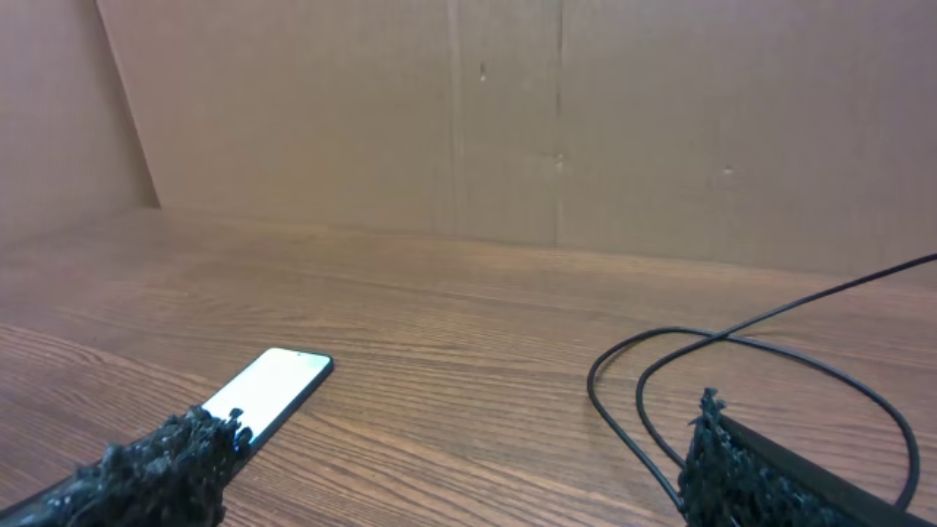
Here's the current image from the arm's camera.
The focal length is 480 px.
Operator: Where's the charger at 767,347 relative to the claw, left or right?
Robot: My answer: right.
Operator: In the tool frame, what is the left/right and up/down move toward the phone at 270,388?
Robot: The sideways and vertical offset from the gripper's axis to the phone at 270,388 is 7 in to the left and 8 in down.
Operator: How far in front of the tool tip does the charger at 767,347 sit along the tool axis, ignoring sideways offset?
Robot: Something like 11 in.
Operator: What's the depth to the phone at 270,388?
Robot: The phone at 270,388 sits about 16 in away.
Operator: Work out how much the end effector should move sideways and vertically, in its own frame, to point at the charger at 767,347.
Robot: It's 11 in to the right and 7 in down.
